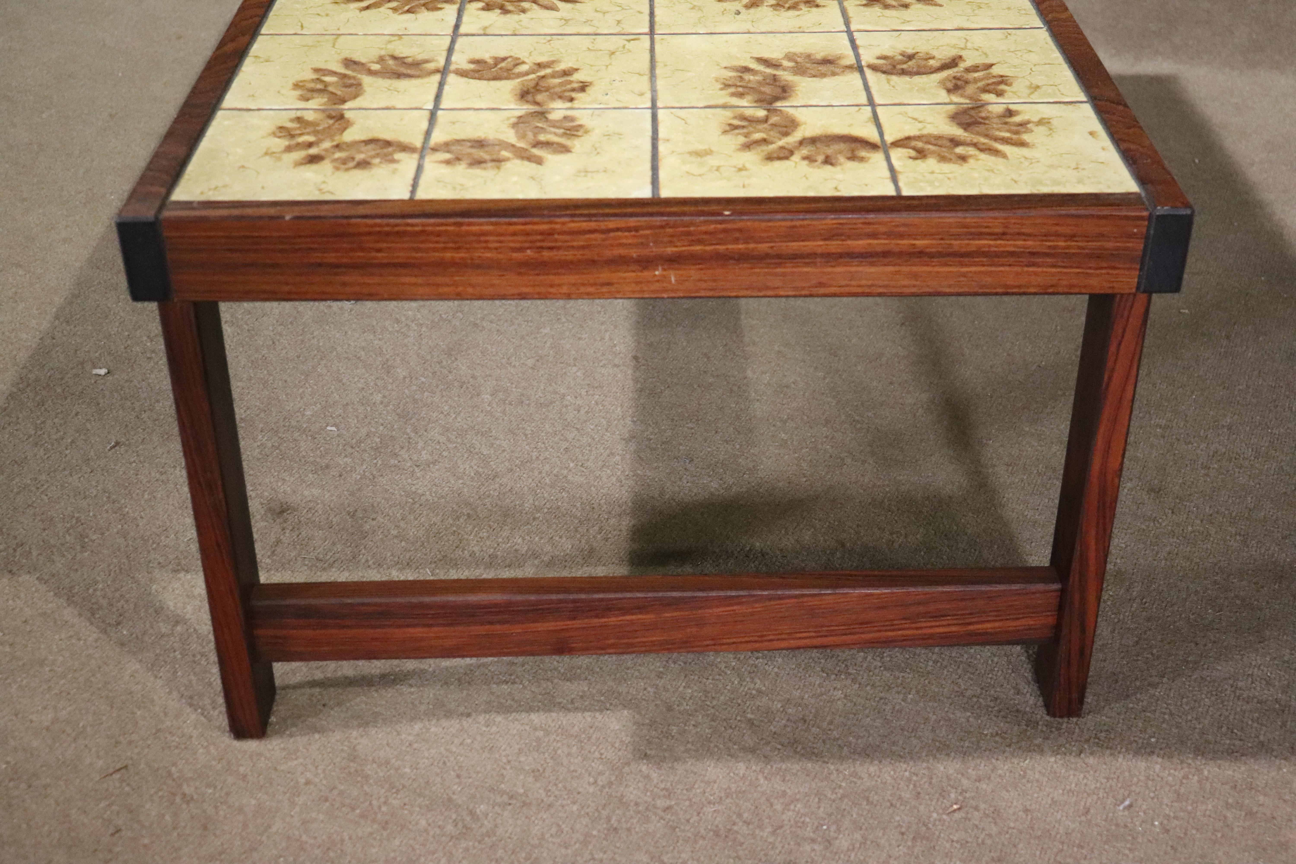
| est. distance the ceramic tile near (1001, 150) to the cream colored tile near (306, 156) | 46 centimeters. |
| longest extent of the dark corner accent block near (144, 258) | 5 centimeters. |
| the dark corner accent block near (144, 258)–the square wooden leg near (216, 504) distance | 20 centimeters. |
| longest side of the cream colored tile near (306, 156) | 15 centimeters. |
